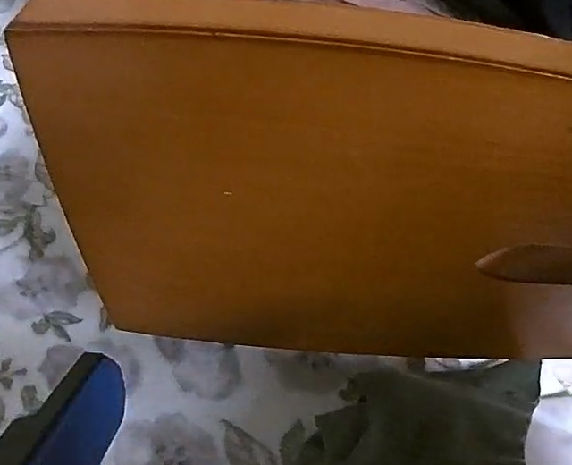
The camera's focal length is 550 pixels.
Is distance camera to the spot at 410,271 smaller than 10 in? yes
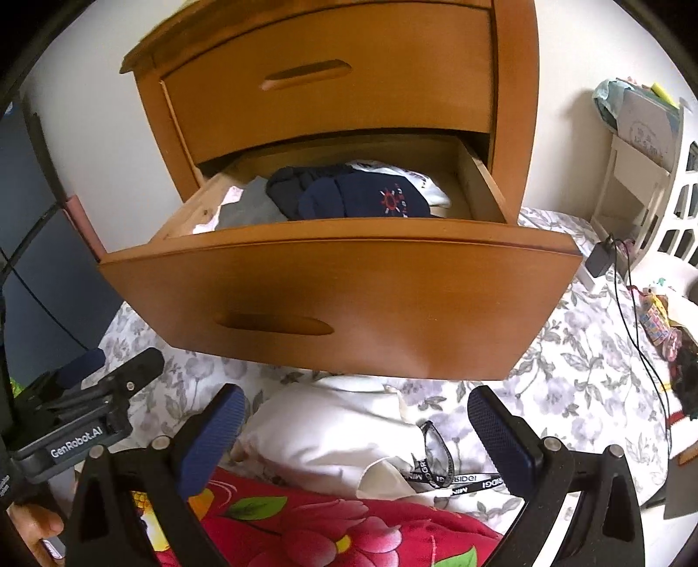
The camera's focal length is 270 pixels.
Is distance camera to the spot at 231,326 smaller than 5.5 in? no
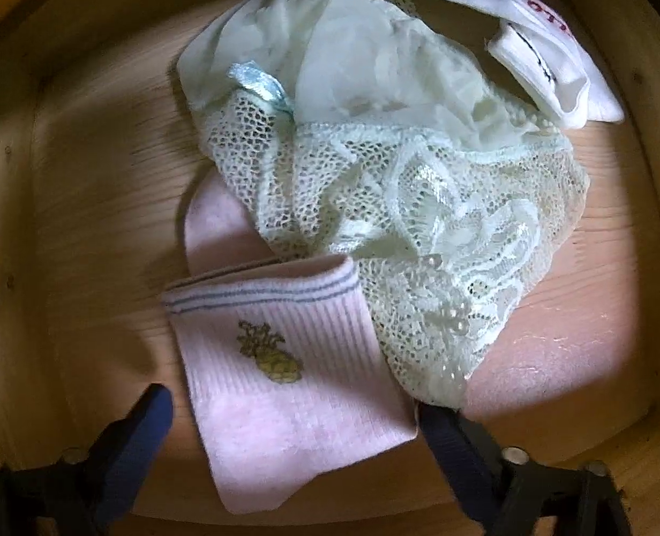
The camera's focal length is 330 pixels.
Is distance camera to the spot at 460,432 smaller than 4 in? yes
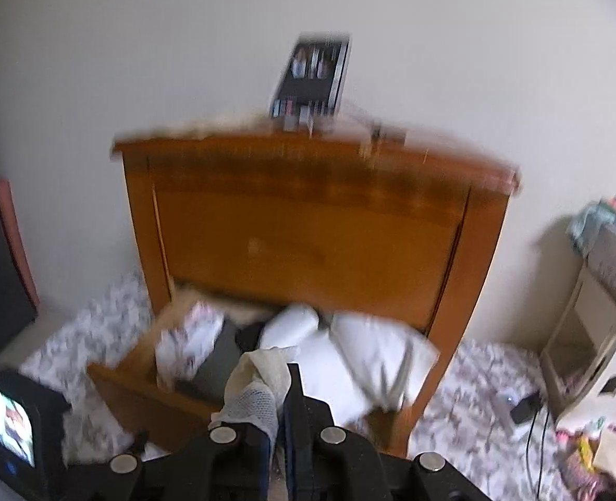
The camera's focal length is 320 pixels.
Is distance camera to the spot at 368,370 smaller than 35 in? yes
